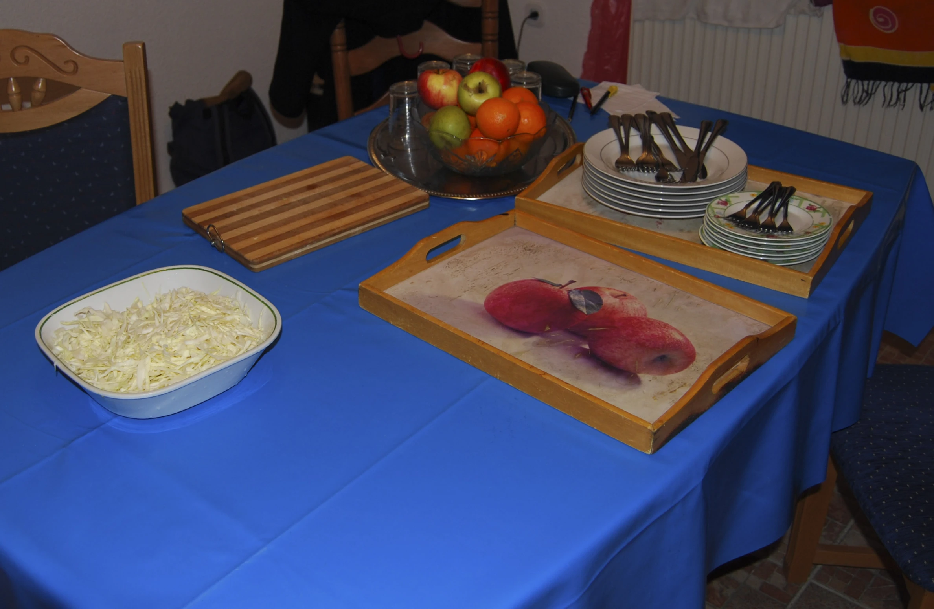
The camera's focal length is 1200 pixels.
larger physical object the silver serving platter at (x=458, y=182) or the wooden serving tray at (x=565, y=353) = the wooden serving tray
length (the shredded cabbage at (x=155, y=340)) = 0.2 m
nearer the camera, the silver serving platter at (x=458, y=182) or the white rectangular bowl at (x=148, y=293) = the white rectangular bowl
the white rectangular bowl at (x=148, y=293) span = 0.3 m
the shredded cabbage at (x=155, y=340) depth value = 1.3 m
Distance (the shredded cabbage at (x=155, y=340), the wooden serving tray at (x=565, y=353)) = 0.4 m
